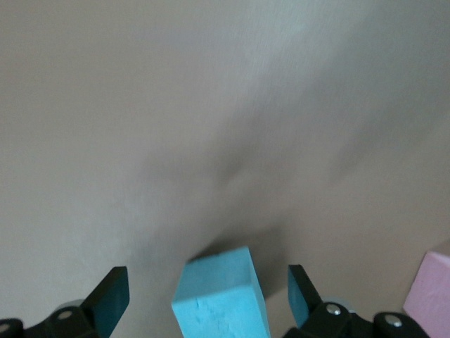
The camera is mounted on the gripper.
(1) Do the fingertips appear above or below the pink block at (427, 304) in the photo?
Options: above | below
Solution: above
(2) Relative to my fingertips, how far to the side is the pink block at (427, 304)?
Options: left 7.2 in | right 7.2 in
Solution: right 7.2 in
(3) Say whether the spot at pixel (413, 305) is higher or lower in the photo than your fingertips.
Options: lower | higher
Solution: lower
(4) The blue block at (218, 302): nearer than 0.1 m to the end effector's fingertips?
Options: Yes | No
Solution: Yes
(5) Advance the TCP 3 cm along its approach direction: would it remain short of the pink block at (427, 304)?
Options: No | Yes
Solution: Yes
